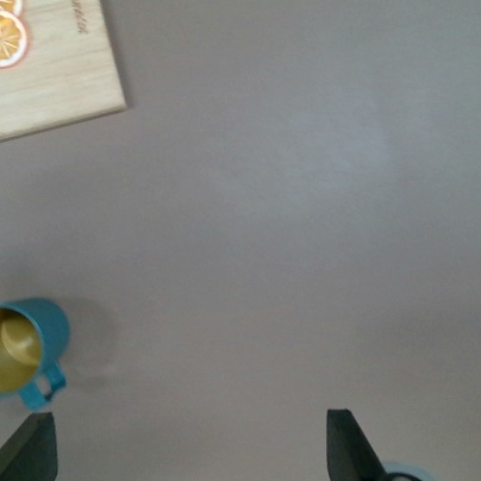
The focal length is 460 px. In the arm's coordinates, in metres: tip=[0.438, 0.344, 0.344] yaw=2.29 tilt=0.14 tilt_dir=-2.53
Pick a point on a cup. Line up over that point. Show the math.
Cup: pixel (8, 344)
Spot straight below the gripper: (205, 313)
Gap right in the picture ~ -0.211 m
Gap up in the picture ~ -0.029 m
Picture right, in the arm's axes = (cos(yaw), sin(yaw)) = (cos(2.29), sin(2.29)) = (-0.659, 0.752)
Picture up, in the arm's axes = (-sin(yaw), cos(yaw)) = (-0.752, -0.659)
Move = gap right * picture right + gap up * picture up = -0.211 * (-0.659, 0.752) + (-0.029) * (-0.752, -0.659) = (0.161, -0.140) m
Goal = tip + move = (0.438, 0.344) + (0.161, -0.140) = (0.599, 0.204) m
Length of the move = sqrt(0.161**2 + (-0.140)**2) = 0.213 m
Lined up before the move (within 0.02 m)? 0.213 >= 0.02, so no
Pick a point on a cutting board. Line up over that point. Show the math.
Cutting board: pixel (64, 82)
Spot straight below the gripper: (205, 313)
Gap right in the picture ~ -0.144 m
Gap up in the picture ~ 0.248 m
Picture right, in the arm's axes = (cos(yaw), sin(yaw)) = (cos(2.29), sin(2.29)) = (-0.659, 0.752)
Picture up, in the arm's axes = (-sin(yaw), cos(yaw)) = (-0.752, -0.659)
Move = gap right * picture right + gap up * picture up = -0.144 * (-0.659, 0.752) + 0.248 * (-0.752, -0.659) = (-0.092, -0.272) m
Goal = tip + move = (0.438, 0.344) + (-0.092, -0.272) = (0.346, 0.072) m
Length of the move = sqrt((-0.092)**2 + (-0.272)**2) = 0.287 m
Lined up before the move (within 0.02 m)? 0.287 >= 0.02, so no
